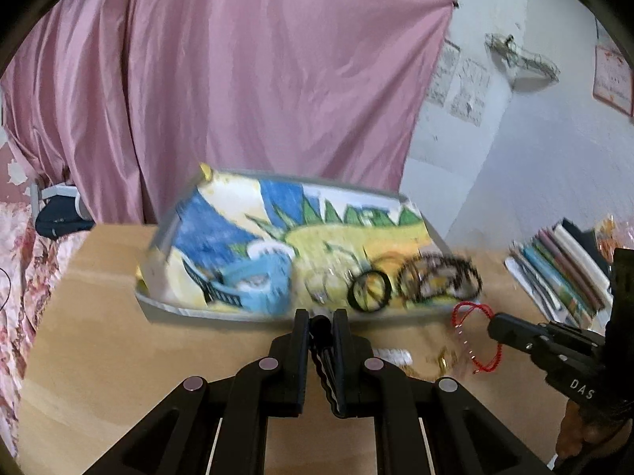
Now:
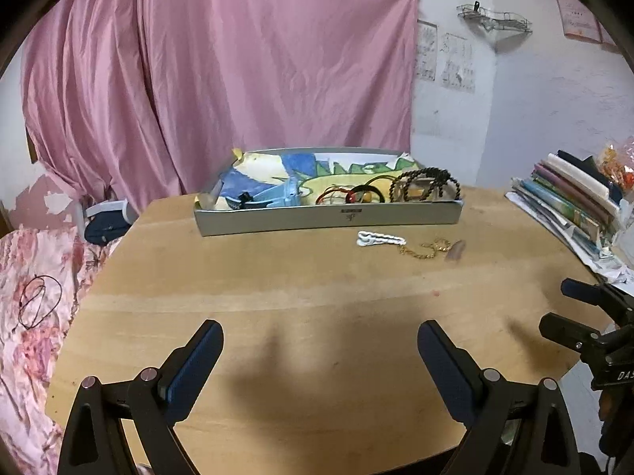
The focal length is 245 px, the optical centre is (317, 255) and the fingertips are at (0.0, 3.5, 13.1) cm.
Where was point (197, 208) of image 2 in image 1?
[140, 291]
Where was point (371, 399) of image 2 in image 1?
out of view
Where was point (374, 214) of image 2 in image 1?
[384, 324]
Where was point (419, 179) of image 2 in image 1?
[439, 271]
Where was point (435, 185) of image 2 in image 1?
[455, 278]
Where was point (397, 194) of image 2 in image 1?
[408, 280]
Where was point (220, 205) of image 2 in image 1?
[175, 269]
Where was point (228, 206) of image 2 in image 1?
[185, 275]
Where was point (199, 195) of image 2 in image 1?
[146, 255]
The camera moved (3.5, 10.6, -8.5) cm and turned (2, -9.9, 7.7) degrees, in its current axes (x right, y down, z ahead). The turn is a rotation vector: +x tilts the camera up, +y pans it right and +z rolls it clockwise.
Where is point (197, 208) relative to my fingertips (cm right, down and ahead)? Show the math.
In image 1: (140, 291)
Lens distortion: too large to triangulate
Depth ~ 26.0 cm
Right of the camera ~ -14.2 cm
Down from the camera ~ -5.5 cm
From the fingertips = (right, down, depth) - fingertips = (-14.2, -5.5, 26.0) - (0.0, 3.5, 13.1) = (-14.2, -9.0, 12.9) cm
Between the fingers? no
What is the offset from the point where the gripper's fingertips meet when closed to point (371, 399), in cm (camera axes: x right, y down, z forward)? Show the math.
In image 1: out of view, so can't triangulate
Depth ~ 13.6 cm
Right of the camera ~ 3.5 cm
Down from the camera ~ 9.4 cm
From the fingertips = (right, down, depth) - fingertips = (3.5, 9.4, 13.6) - (0.0, 3.5, 13.1) = (3.5, 5.9, 0.5) cm
Between the fingers? no
